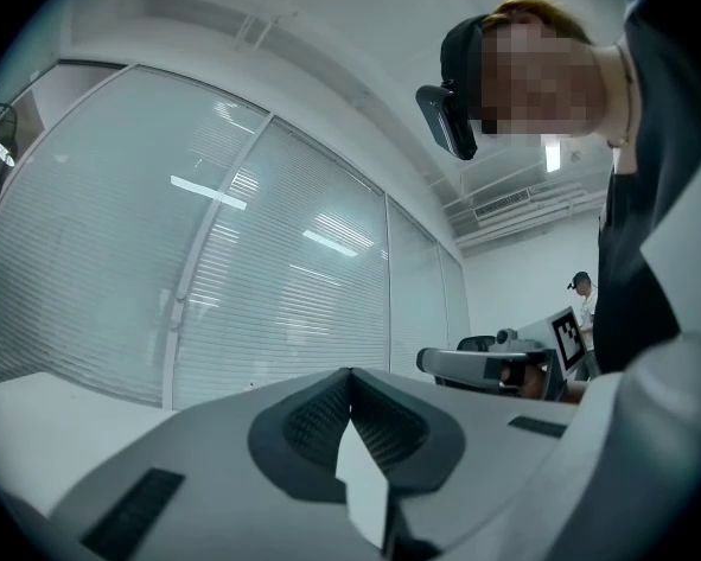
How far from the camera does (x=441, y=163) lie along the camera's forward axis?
191.6 centimetres

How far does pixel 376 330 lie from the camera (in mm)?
1015

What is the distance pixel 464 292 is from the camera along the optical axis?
7.940 ft

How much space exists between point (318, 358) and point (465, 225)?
10.484ft

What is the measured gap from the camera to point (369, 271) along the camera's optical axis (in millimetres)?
1085

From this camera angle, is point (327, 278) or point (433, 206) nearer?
point (327, 278)

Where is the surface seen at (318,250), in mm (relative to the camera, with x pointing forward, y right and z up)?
(875, -160, 149)

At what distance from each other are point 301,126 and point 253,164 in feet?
1.660

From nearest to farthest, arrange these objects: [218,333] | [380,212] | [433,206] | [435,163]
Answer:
1. [218,333]
2. [380,212]
3. [435,163]
4. [433,206]

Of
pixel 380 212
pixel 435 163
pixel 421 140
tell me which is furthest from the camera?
pixel 435 163

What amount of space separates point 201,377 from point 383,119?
2645 millimetres

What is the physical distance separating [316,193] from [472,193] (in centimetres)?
259.4

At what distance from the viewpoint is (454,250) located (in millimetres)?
2483

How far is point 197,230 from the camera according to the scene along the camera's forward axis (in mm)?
521

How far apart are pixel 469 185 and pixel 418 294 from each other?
2112mm

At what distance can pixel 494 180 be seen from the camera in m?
2.030

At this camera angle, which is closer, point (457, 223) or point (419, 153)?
point (419, 153)

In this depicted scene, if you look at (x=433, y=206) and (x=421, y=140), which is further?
(x=433, y=206)

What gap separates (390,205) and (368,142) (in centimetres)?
71.0

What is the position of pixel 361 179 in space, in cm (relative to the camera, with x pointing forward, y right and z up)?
(127.6, 8.5, 78.3)

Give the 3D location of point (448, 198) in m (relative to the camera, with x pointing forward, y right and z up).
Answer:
(2.596, 1.629, 1.350)

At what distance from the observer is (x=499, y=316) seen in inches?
83.26

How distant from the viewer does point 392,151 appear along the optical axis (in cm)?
183.0
